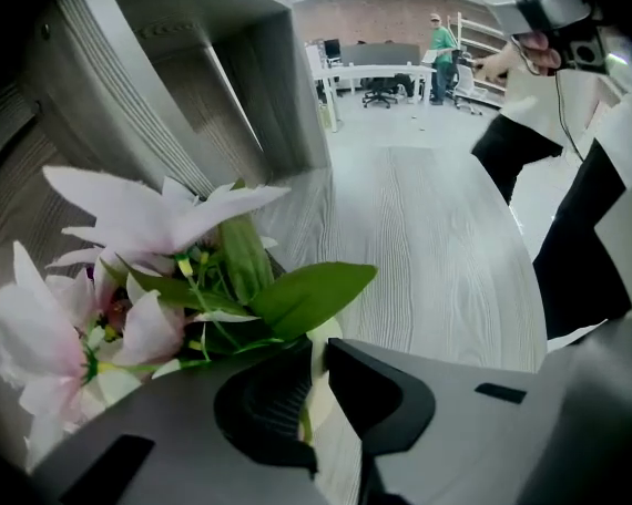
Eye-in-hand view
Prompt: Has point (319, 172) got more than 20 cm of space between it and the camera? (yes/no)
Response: Yes

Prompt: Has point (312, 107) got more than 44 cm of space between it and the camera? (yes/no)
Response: No

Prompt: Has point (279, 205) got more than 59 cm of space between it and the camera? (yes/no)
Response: No

